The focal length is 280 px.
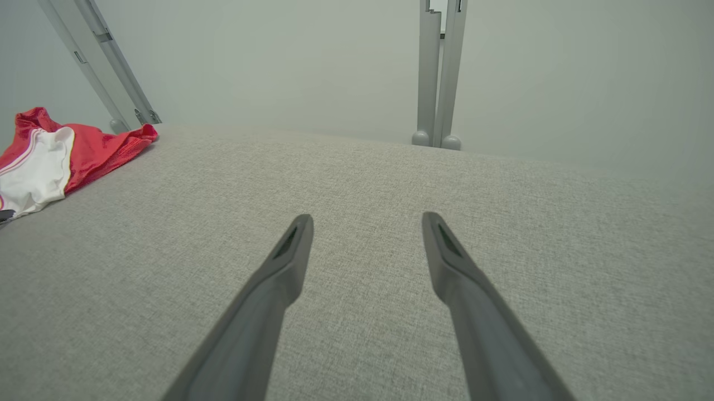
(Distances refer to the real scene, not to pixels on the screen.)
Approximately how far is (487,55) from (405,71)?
0.151m

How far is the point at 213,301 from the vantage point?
7.20 inches

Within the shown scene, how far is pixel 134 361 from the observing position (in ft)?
0.523

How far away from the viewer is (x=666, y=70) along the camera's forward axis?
38.1 cm

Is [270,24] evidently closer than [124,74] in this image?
Yes

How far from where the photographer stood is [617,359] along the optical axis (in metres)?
0.134

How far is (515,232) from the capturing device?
0.203 metres

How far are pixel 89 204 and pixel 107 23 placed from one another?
0.906 m

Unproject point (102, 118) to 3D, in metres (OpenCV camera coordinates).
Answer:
(-0.844, -0.271, 0.882)

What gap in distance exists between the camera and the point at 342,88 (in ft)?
2.083

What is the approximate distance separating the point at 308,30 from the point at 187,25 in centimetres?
37.6

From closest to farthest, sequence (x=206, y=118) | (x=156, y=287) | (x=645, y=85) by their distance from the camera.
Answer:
(x=156, y=287) → (x=645, y=85) → (x=206, y=118)

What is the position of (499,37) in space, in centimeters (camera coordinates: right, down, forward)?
(23.3, -26.9, 44.8)

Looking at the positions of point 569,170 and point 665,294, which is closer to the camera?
point 665,294

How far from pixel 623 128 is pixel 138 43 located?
1237 mm

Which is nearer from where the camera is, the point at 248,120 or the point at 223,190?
the point at 223,190

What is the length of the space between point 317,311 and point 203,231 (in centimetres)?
13.3

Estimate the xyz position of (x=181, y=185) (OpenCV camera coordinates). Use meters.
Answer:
(-0.194, -0.015, 0.299)

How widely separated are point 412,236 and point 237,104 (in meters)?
0.782

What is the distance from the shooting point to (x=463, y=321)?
7.2 centimetres

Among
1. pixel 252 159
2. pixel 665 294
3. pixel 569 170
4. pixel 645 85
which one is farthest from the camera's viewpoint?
pixel 645 85

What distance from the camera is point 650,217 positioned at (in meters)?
0.206

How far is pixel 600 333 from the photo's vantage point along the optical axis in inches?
5.66
